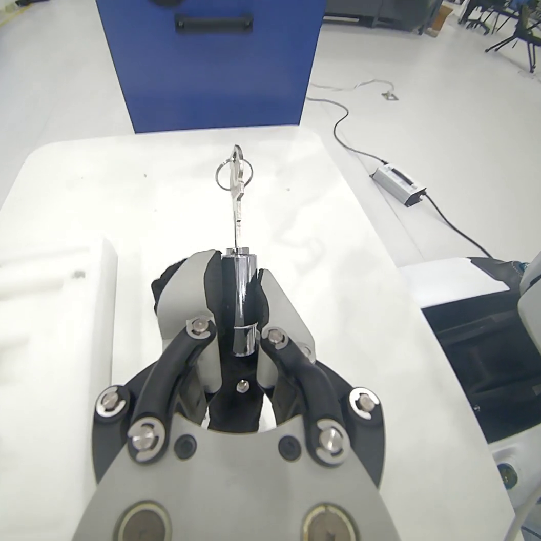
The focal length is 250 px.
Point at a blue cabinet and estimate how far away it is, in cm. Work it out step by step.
Position in the image: (209, 60)
Opposite edges: (114, 66), (311, 66)
Span in pixels = 311 - 114 = 197 px
True span ≈ 40.1 cm
Depth = focal length × true span / span in pixels = 250 × 40.1 / 197 = 50.9 cm
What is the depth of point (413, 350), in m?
0.283
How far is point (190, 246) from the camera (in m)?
0.355
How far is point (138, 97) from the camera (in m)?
0.514
